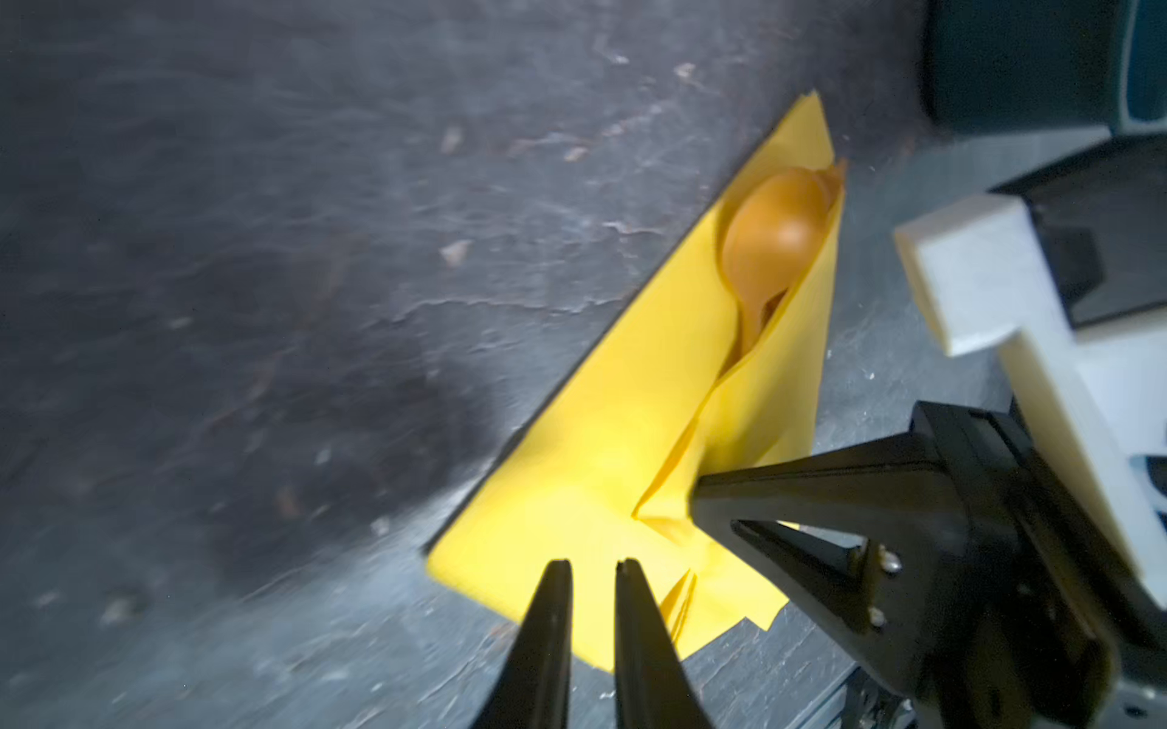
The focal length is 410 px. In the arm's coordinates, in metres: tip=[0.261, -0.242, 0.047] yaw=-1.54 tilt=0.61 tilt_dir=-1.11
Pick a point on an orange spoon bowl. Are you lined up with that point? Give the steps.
Orange spoon bowl: at (774, 232)
Going straight down, the gripper lands at: (522, 506)
Error right in the image ≈ 0.091 m
Error up in the image ≈ 0.076 m
Image right, in the arm's axes = (cos(yaw), sin(yaw)) = (cos(-1.54), sin(-1.54)) = (0.031, -1.000)
Image up, in the arm's axes = (-sin(yaw), cos(yaw)) = (1.000, 0.031)
Move = error right × image right + error up × image up = 0.091 × (0.031, -1.000) + 0.076 × (1.000, 0.031) = (0.079, -0.089) m
Target = tip + move = (0.261, -0.242) + (0.079, -0.089) = (0.340, -0.331) m
Length of the move = √(0.079² + (-0.089)²) = 0.119 m
Lined up (within 0.02 m)? 0.119 ≥ 0.02, so no
